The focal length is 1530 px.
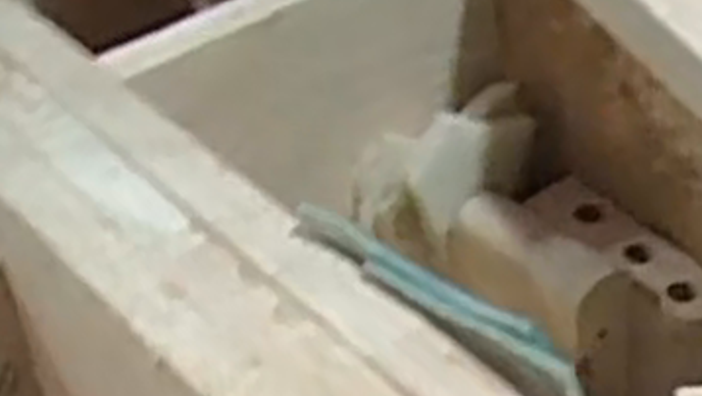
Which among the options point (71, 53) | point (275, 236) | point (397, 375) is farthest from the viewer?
point (71, 53)

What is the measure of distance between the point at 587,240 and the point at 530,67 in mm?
72

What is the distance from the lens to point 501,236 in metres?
0.523

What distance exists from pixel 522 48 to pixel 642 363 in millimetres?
123

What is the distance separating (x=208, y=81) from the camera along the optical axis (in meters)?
0.484

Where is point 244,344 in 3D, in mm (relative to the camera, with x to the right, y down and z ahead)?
(-26, 35, 368)

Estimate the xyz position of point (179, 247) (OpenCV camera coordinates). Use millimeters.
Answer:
(-45, 13, 401)

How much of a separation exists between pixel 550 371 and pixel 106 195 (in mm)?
143

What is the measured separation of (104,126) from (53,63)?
0.133 ft

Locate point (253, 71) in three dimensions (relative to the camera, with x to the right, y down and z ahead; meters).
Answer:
(-0.031, -0.041, 0.494)

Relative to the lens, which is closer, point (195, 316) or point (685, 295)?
point (195, 316)

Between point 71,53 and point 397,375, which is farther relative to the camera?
point 71,53

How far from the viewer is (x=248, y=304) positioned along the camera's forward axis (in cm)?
38.0

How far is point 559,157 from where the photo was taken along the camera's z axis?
0.557 metres

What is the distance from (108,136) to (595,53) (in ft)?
0.558

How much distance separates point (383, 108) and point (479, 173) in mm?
41

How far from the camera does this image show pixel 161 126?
44.9 centimetres

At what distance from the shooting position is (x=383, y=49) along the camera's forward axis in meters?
0.529

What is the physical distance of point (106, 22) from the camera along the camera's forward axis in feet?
1.893

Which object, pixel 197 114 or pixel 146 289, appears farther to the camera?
pixel 197 114

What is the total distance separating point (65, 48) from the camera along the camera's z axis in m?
0.488

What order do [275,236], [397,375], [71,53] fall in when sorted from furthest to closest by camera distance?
[71,53] > [275,236] > [397,375]

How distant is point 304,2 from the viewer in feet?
1.616
